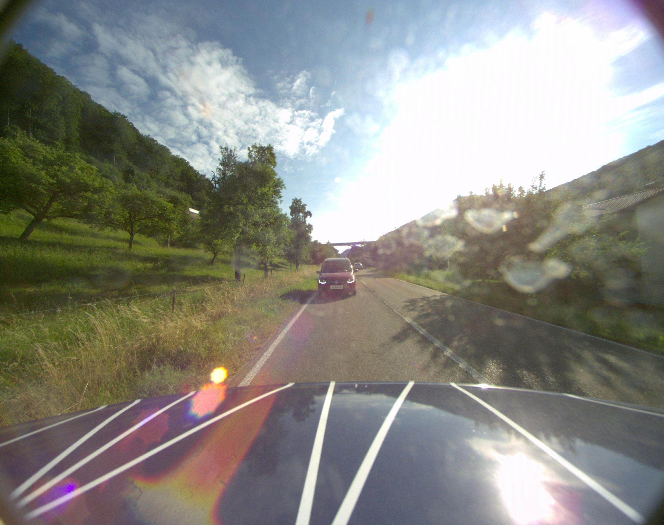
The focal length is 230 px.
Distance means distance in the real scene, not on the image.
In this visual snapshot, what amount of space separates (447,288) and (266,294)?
29.0 ft

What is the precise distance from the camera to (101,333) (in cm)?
507

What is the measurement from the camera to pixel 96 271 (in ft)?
37.2

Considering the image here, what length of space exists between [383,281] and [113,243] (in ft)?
85.1

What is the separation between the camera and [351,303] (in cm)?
938

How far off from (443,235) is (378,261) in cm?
4551

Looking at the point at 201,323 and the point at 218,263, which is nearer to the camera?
the point at 201,323

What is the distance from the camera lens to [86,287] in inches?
381

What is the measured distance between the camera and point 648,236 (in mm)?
19812

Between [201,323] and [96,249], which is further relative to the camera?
[96,249]

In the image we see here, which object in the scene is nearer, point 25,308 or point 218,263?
point 25,308

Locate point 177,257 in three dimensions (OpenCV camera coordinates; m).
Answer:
(-13.06, -0.61, 19.51)

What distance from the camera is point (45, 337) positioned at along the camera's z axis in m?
5.14

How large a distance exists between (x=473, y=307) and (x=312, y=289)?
8696 millimetres

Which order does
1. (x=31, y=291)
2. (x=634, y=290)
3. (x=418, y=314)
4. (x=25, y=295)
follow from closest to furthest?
(x=418, y=314)
(x=25, y=295)
(x=31, y=291)
(x=634, y=290)

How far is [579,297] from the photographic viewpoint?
16.1 meters

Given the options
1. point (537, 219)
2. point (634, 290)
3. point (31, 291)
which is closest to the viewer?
point (31, 291)

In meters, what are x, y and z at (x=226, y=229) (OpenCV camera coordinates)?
(-4.90, -1.65, 10.72)

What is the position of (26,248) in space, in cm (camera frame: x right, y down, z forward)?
(-1600, -85, 1217)

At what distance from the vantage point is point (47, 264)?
10350 millimetres

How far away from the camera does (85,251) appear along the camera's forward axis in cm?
1361

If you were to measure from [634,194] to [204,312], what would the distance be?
37.2 m

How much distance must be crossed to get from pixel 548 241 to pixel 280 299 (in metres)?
12.6
